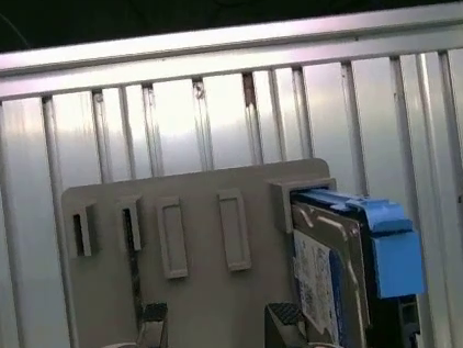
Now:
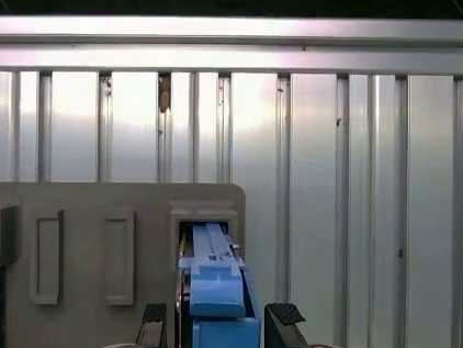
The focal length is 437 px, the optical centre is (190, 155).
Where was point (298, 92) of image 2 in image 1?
[359, 76]
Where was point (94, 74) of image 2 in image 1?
[188, 80]
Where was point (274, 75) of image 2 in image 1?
[338, 63]
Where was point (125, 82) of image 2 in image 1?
[215, 85]
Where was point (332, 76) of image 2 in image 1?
[386, 58]
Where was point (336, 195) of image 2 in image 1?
[401, 157]
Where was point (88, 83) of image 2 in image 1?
[185, 89]
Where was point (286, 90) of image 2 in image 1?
[348, 75]
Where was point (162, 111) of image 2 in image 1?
[248, 105]
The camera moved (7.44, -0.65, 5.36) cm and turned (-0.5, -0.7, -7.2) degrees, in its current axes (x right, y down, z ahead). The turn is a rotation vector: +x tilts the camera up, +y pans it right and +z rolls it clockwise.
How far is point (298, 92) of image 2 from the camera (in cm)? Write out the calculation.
Same point in image 1: (359, 76)
Lens distortion: small
Without the rotation = (359, 76) rotated by (0.5, 0.7, 7.2) degrees = (374, 94)
Parallax in x = 374 - 298 = 76 px
Pixels from centre = 374 - 190 = 184 px
Depth = (focal length × move right - pixels from centre × move ahead) / parallax = (437 × 7.44 - 184 × 5.36) / 76 = (3251.28 - 986.24) / 76 = 2265.04 / 76 = 29.8 cm
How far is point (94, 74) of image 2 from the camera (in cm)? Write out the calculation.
Same point in image 1: (188, 80)
Lens distortion: small
Without the rotation = (188, 80) rotated by (0.5, 0.7, 7.2) degrees = (203, 77)
Parallax in x = 203 - 94 = 109 px
Pixels from centre = 203 - 190 = 13 px
Depth = (focal length × move right - pixels from centre × move ahead) / parallax = (437 × 7.44 - 13 × 5.36) / 109 = (3251.28 - 69.68) / 109 = 3181.6 / 109 = 29.2 cm
